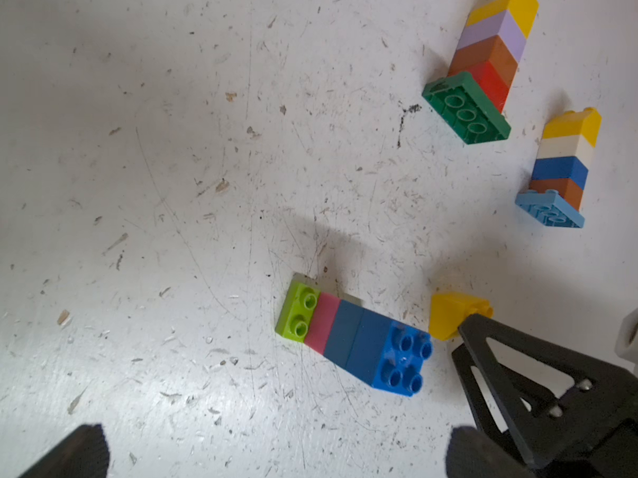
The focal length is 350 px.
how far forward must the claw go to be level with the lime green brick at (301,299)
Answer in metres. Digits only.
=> 0.109
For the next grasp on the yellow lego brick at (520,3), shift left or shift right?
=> right
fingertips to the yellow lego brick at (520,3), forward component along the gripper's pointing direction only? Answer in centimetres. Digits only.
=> 23.4
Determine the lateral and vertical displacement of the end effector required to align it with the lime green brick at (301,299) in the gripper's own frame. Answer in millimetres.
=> right by 14; down by 31
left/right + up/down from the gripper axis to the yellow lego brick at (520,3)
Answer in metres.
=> right by 0.173; up by 0.119
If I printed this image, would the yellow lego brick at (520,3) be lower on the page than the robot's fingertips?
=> no
